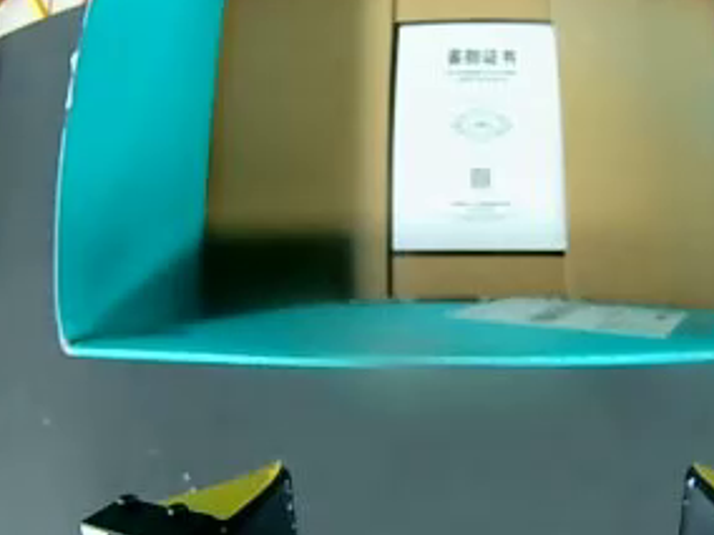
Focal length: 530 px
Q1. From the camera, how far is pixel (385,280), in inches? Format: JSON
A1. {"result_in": 13.8}

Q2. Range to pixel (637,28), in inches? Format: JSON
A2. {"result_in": 12.3}

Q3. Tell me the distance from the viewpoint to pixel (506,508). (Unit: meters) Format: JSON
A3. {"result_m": 0.329}

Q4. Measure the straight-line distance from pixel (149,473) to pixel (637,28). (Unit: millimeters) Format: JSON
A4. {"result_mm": 507}

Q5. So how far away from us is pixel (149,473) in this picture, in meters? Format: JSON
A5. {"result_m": 0.398}

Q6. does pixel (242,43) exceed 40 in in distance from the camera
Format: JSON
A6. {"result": false}

